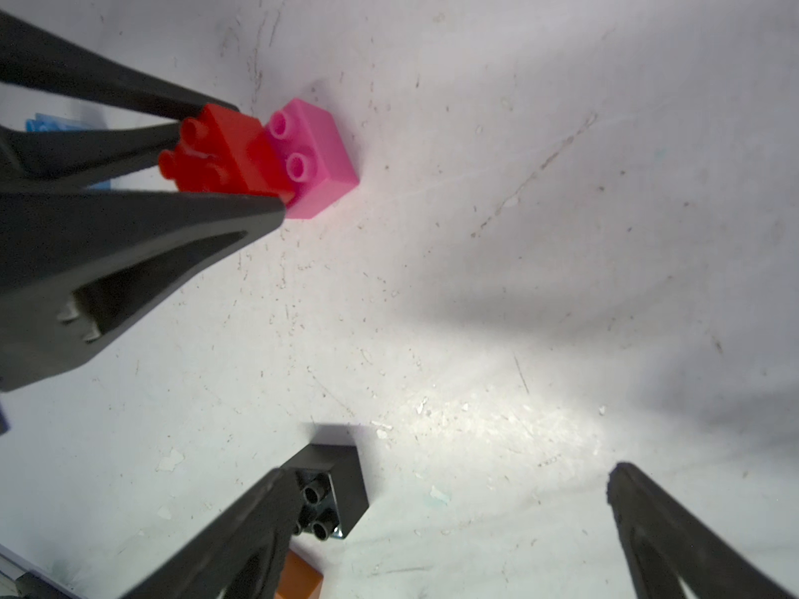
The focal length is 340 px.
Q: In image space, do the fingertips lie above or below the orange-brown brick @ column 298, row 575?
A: In the image, the fingertips are above the orange-brown brick @ column 298, row 575.
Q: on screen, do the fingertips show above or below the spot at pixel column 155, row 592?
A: In the image, the fingertips are above the spot at pixel column 155, row 592.
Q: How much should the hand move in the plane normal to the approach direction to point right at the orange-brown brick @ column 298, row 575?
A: Move the gripper 3.3 in left and 5.0 in down.
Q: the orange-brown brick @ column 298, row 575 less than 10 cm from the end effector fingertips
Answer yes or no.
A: no
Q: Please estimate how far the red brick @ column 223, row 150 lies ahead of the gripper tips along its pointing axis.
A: Roughly 2.1 in ahead of the tips.
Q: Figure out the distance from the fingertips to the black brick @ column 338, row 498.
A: Looks like 3.2 in.
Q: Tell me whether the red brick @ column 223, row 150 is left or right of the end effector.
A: Should be left.
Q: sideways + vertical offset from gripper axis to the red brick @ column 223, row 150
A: To center the red brick @ column 223, row 150 on the tool axis, the gripper moves 2.9 in left and 3.1 in up.
